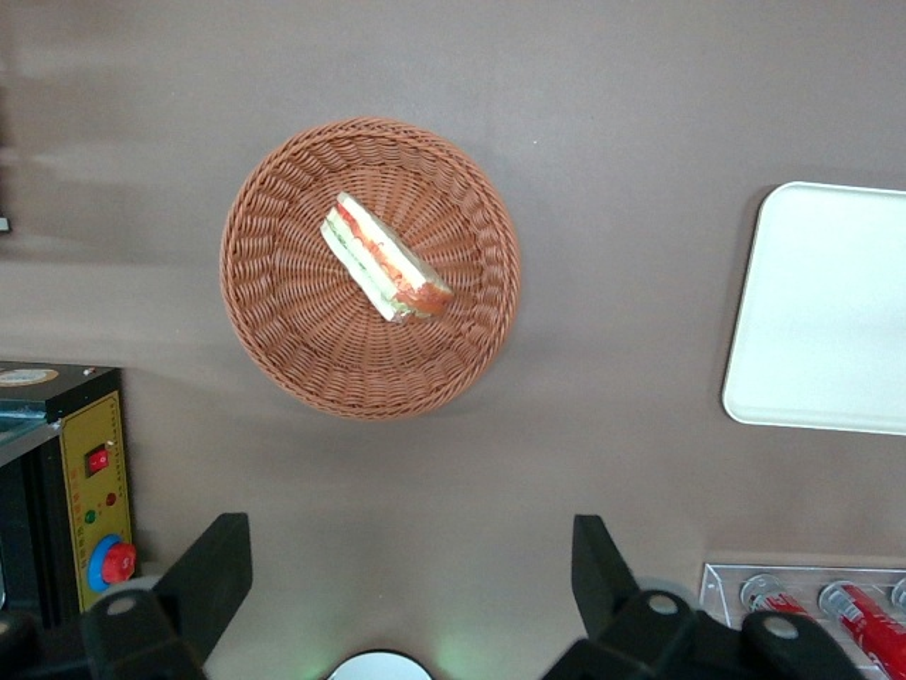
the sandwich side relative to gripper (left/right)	Left.
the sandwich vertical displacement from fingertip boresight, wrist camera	8 centimeters up.
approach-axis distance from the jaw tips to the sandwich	34 centimeters.
